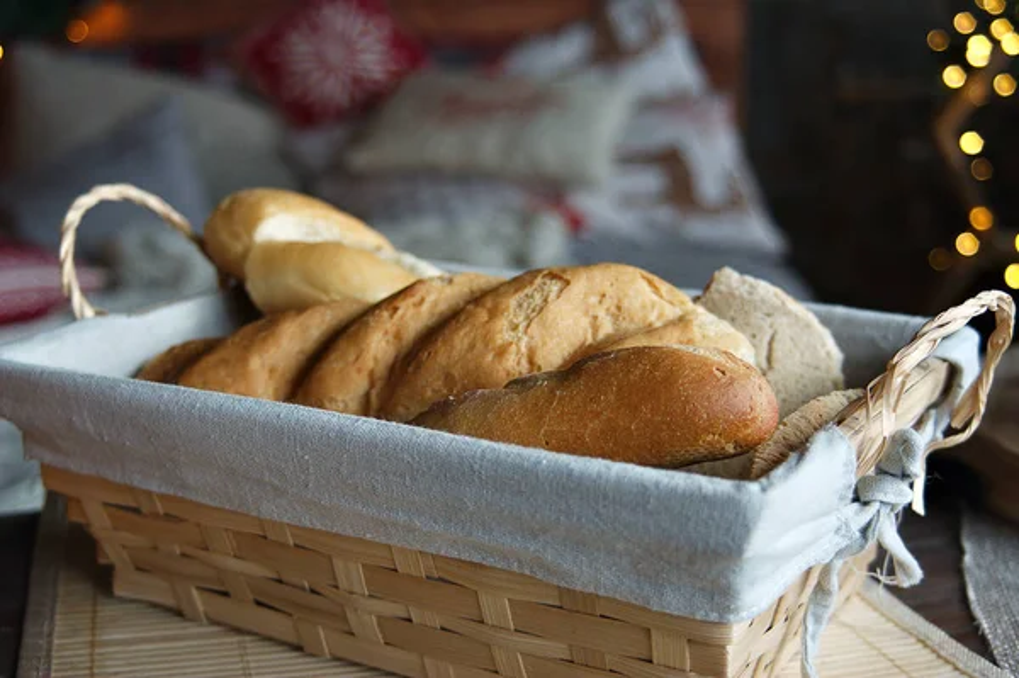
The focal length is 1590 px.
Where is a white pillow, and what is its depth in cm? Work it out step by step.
Location: (500, 126)
Edge pixels: (350, 150), (625, 119)
Span in the image = √((625 - 350)² + (150 - 119)²) = 277 px
True span ≈ 40.0 cm
Depth = focal length × true span / span in the image = 1590 × 40.0 / 277 = 229.6 cm
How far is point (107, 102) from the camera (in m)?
2.46
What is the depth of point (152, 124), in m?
2.31
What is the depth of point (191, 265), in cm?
188.6
